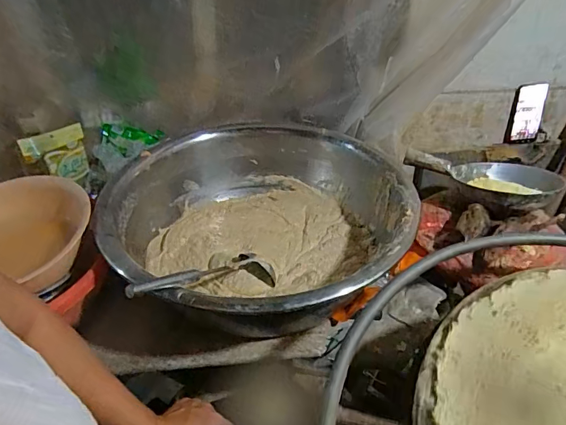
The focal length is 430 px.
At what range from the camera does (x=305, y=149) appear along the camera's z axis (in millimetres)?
1062

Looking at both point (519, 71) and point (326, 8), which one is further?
point (519, 71)

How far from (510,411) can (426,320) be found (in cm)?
33.8

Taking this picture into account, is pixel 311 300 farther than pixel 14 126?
No

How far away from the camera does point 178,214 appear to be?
101.3cm

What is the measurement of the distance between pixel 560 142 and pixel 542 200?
1.515ft

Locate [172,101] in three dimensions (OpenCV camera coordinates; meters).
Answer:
(-0.272, -0.272, 1.048)

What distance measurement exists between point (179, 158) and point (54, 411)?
796mm

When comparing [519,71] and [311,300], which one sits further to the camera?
[519,71]

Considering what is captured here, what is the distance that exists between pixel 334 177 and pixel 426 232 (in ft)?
0.85

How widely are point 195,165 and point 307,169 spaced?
277 millimetres

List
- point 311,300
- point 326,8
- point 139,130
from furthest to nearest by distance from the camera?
point 139,130 → point 326,8 → point 311,300

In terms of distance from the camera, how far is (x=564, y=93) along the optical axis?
3.625 feet

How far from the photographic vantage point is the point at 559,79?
1.08m

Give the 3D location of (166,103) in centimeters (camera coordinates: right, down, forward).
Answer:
(-28.7, -26.8, 104.8)

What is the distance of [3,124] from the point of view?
991mm

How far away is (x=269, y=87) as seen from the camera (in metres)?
1.06

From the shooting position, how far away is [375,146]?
990mm

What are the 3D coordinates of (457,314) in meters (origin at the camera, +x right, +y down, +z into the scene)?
(0.223, 0.130, 0.543)

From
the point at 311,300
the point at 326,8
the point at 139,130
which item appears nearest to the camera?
the point at 311,300

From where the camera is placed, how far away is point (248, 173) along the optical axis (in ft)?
3.61

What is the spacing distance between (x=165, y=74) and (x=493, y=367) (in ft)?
2.99

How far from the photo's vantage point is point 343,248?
2.938ft
